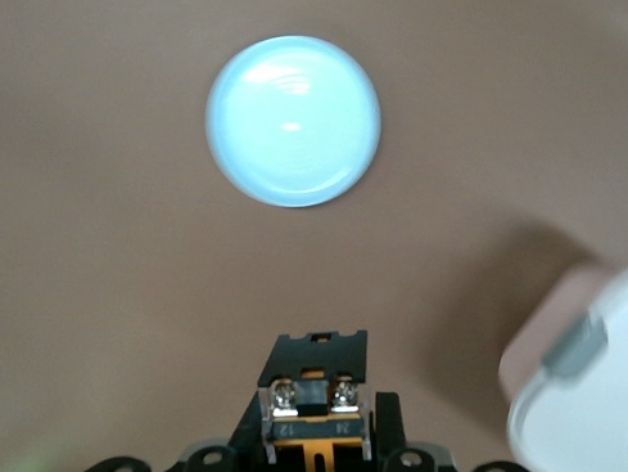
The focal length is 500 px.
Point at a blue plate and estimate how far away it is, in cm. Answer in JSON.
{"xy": [293, 111], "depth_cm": 56.5}
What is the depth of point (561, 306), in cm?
53.7
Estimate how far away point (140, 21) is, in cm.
55.1
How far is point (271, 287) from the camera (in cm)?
60.9
